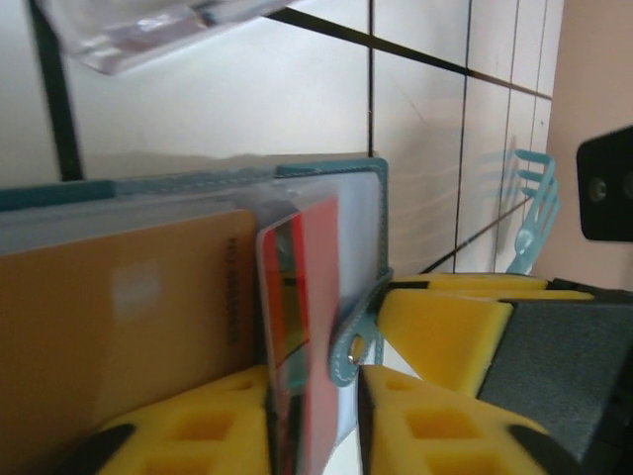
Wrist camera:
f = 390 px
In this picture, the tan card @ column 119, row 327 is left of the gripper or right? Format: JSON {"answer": "left"}
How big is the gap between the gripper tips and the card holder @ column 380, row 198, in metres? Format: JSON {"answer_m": 0.073}
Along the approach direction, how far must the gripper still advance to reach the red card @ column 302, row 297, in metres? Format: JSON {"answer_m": 0.012}
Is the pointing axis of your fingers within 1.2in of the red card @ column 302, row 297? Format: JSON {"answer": true}
